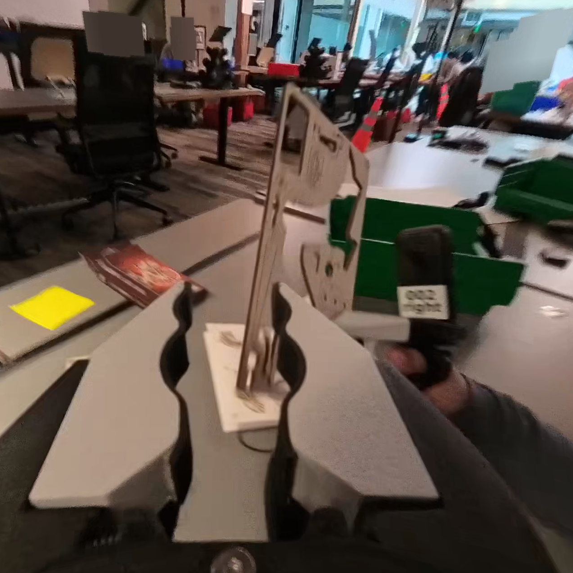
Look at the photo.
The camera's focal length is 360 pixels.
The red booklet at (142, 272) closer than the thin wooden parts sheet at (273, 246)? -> No
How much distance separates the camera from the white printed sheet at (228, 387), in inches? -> Approximately 15.9 inches
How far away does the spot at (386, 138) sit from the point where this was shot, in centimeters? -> Approximately 536.3 centimeters
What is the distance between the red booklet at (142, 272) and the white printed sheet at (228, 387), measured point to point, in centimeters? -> Approximately 26.0 centimeters
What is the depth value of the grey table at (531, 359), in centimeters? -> Approximately 54.8 centimeters
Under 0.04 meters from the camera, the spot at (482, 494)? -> No
